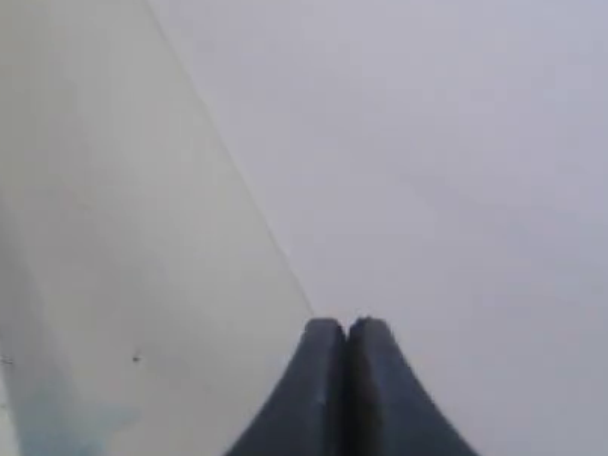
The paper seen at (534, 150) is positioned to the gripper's right.
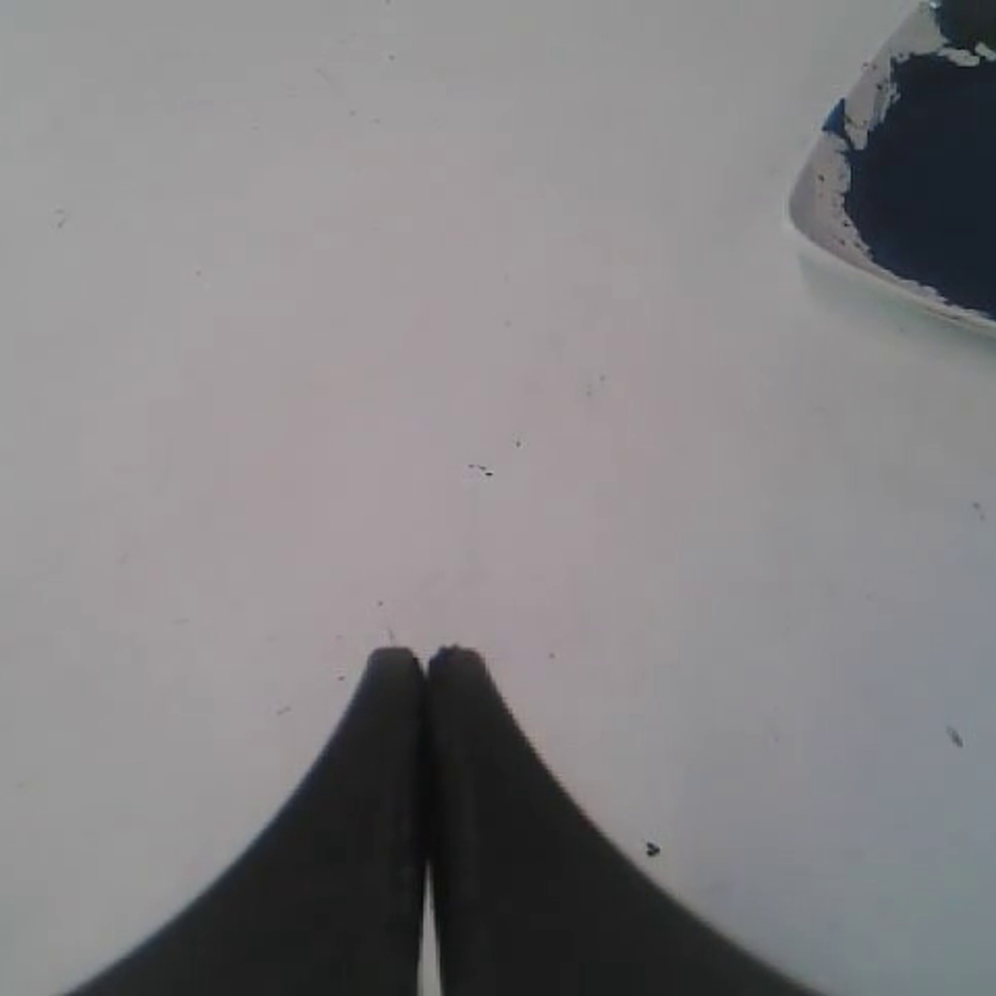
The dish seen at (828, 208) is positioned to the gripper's right.
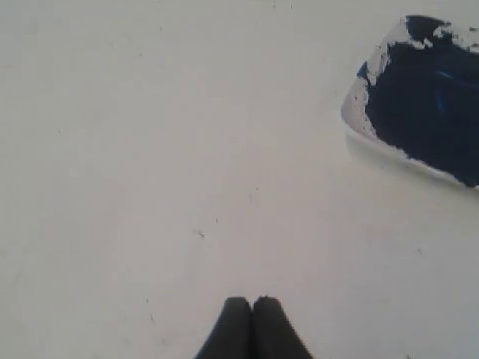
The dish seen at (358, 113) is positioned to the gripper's right.
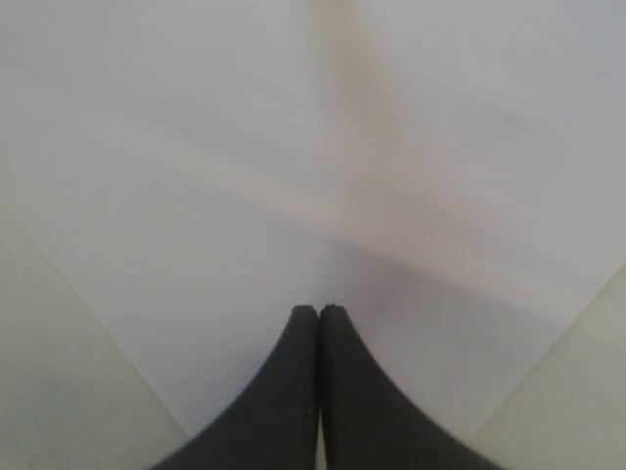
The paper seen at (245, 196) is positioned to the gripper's left.
